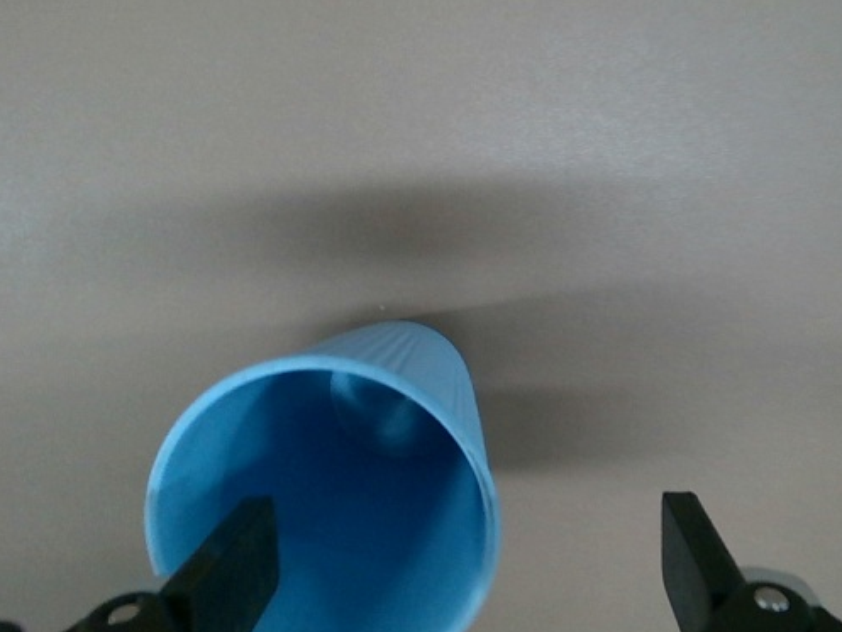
(1) How far ahead of your fingertips is the cup near [331, 509], counting only the way the gripper faces? Answer in inches.
Solution: That'd be 2.1 inches.
(2) To center the cup near [331, 509] on the gripper's axis, what sideways and vertical motion is required? Answer in inches.
Solution: Approximately 1.9 inches left and 1.1 inches down.
